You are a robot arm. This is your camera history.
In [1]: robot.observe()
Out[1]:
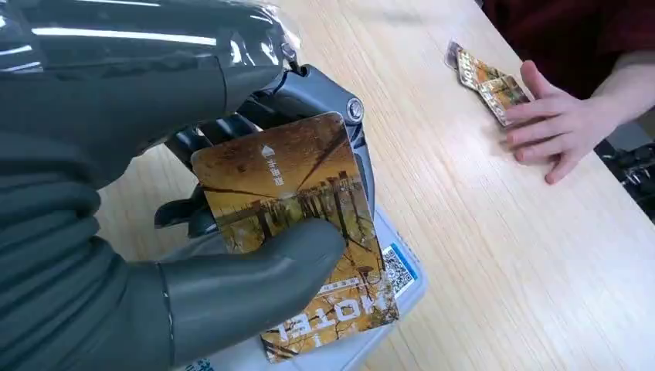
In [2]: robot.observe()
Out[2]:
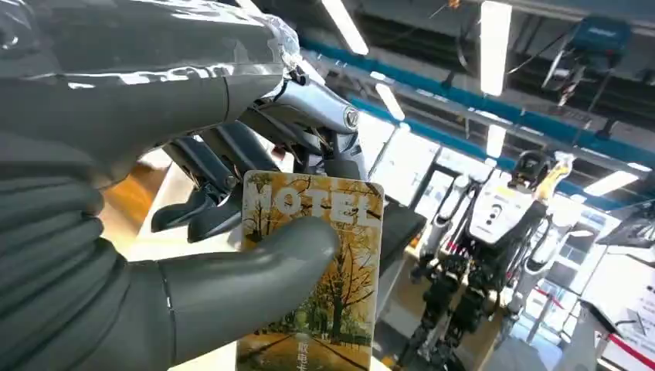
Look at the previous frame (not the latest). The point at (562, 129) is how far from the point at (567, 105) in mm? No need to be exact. 26
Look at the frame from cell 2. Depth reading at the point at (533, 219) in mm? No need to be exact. 1444
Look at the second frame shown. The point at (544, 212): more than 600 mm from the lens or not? Yes.
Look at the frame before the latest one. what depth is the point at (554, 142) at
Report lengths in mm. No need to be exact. 340
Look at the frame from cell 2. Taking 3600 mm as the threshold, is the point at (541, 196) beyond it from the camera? No.
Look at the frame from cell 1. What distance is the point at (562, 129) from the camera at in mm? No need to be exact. 334
